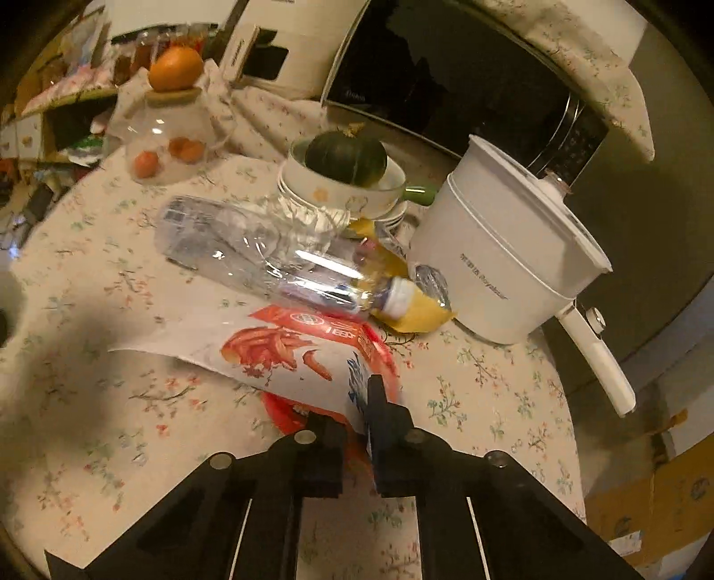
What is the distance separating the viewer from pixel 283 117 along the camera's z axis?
1.222 feet

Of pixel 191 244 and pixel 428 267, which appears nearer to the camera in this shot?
pixel 191 244

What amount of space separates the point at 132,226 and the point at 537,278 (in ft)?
1.398

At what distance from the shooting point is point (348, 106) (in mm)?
330

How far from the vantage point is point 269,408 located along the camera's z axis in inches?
6.75

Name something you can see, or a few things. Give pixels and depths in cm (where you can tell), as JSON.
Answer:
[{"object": "cardboard box", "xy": [647, 504]}, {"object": "yellow wrapper", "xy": [415, 307], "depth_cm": 22.5}, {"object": "white electric pot", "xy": [504, 267], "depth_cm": 23.6}, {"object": "green squash", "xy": [345, 156], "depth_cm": 26.7}, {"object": "crushed clear plastic bottle", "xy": [250, 250]}]

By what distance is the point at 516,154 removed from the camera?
1.101ft

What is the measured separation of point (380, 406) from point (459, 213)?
8.92 inches

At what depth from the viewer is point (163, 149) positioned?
0.272 metres

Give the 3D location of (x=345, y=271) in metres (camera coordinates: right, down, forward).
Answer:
(-0.011, -0.034, 0.219)

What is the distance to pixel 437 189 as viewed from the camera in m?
0.450

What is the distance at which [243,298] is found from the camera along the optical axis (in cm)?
22.8

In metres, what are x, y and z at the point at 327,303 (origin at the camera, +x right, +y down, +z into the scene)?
(-0.024, -0.008, 0.212)

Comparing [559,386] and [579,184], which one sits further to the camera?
[579,184]

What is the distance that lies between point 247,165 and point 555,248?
42.5 centimetres

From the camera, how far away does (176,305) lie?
19.6cm

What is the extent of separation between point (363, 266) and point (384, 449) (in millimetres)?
165

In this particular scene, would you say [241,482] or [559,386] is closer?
[241,482]
